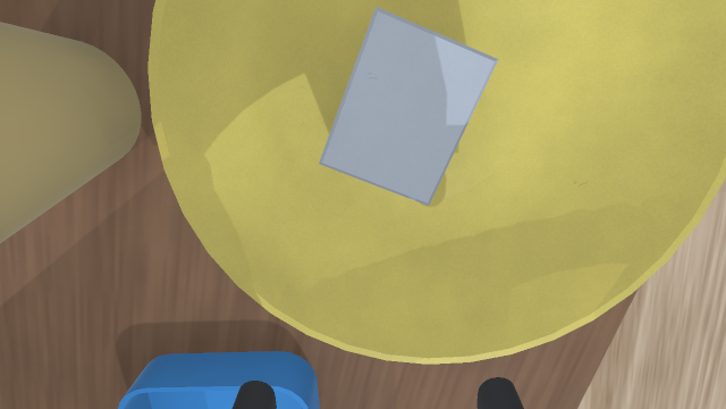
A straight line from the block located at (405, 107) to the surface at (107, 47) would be 13.1 cm long.
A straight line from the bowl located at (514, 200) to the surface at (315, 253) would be 9.0 cm long.
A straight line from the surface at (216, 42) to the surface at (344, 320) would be 11.5 cm long.
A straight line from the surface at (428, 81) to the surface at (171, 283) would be 16.2 cm long.
